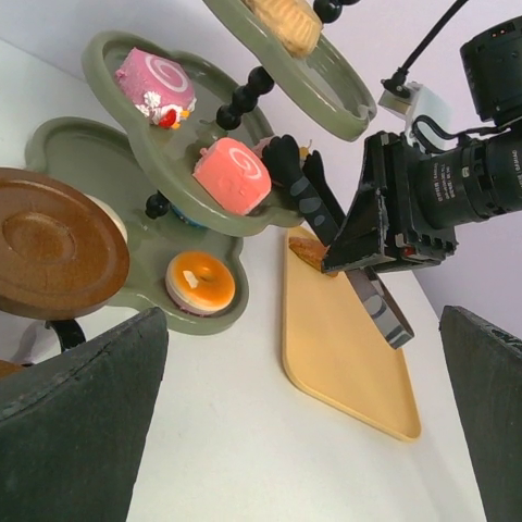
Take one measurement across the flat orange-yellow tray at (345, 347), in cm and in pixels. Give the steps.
Physical span ≈ 24.8 cm
Edges: (282, 280), (403, 441)
Span in the image = √((403 − 282)² + (441 − 280)²) = 201 px
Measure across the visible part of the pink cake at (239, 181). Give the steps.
Physical span ≈ 6.0 cm
Edges: (205, 148), (260, 202)
Span in the image = √((260 − 205)² + (202 − 148)²) = 77 px
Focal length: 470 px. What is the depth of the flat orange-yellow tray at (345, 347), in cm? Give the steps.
Depth = focal length × physical span / span in the image = 470 × 24.8 / 201 = 58.0 cm
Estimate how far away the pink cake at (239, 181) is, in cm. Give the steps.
Depth = focal length × physical span / span in the image = 470 × 6.0 / 77 = 36.6 cm
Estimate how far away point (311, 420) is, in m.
0.485
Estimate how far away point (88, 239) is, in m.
0.302
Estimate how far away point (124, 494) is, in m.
0.114
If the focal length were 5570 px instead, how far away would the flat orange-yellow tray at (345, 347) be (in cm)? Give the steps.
Depth = focal length × physical span / span in the image = 5570 × 24.8 / 201 = 687.2 cm
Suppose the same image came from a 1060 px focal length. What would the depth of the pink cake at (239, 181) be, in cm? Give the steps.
Depth = focal length × physical span / span in the image = 1060 × 6.0 / 77 = 82.6 cm
